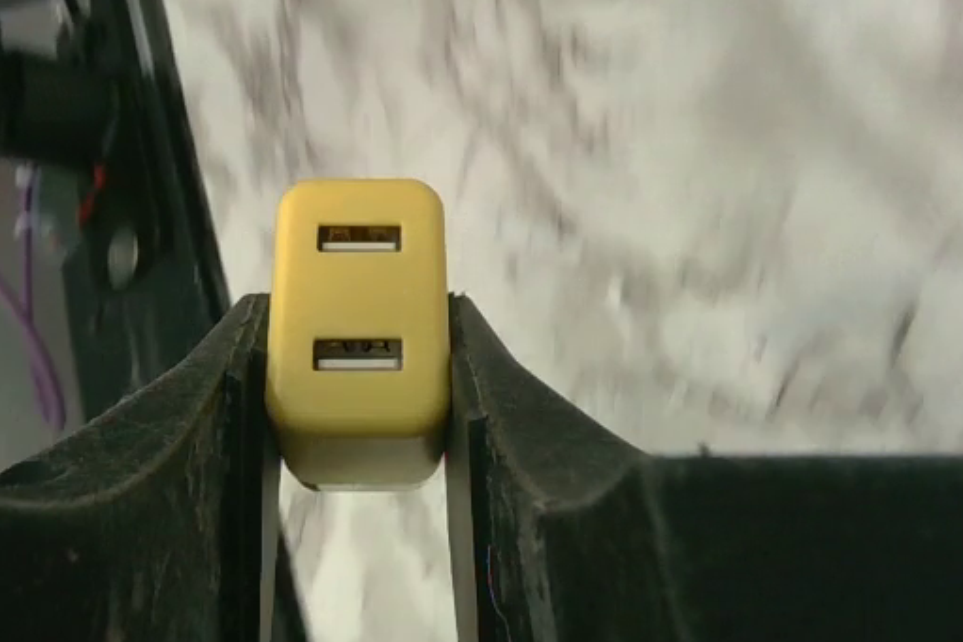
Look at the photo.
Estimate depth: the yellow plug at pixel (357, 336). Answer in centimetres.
about 11.4 cm
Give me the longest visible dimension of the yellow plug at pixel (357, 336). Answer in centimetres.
about 4.6 cm
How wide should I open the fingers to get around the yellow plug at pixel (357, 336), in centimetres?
about 2.5 cm
